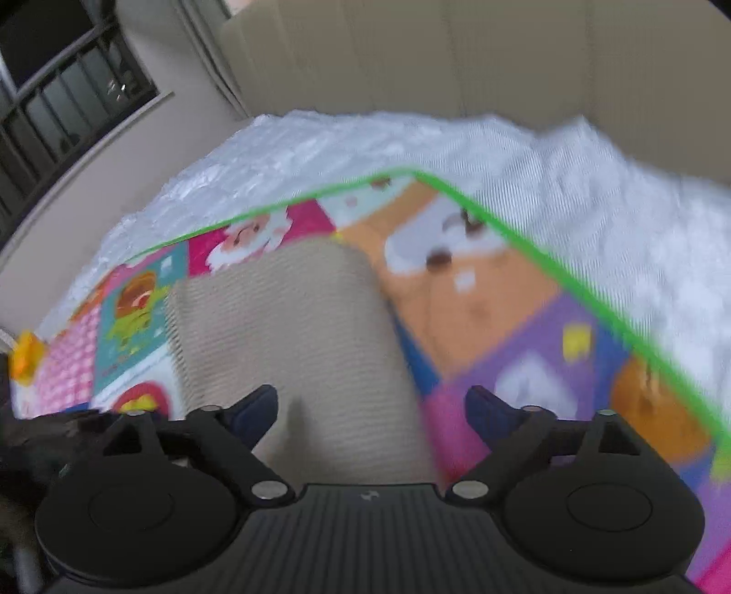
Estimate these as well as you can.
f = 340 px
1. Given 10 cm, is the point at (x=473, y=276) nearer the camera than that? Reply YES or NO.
NO
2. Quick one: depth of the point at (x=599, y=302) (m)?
Close to 0.182 m.
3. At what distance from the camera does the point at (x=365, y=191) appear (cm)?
Depth: 34.4 cm.
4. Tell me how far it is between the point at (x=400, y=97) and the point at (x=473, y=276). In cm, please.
That's roughly 38.0 cm.
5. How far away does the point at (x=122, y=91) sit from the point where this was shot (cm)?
It's 107.1 cm away.
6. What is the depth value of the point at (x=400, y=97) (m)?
Around 0.455 m.
